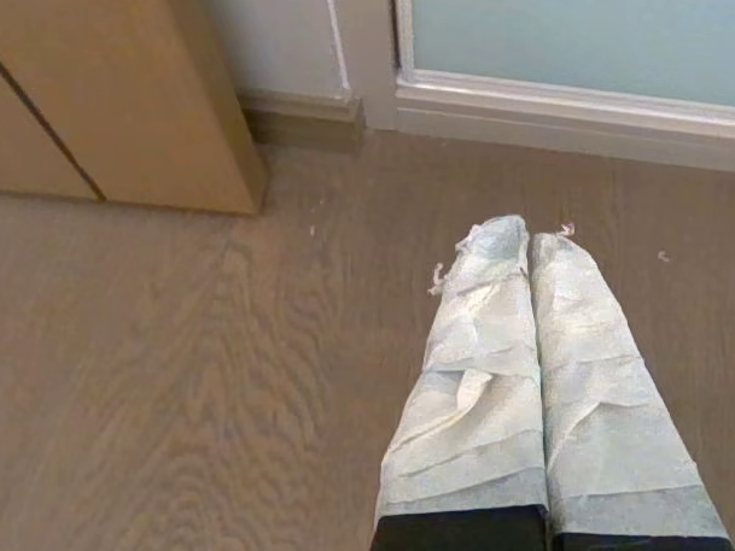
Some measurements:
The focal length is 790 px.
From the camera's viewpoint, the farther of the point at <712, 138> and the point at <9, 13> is the point at <712, 138>.
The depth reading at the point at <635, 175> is eighty-one centimetres.
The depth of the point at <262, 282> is seventy-nine centimetres.
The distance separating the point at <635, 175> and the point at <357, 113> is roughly thirty centimetres.
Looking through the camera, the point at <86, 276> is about eighty centimetres away.
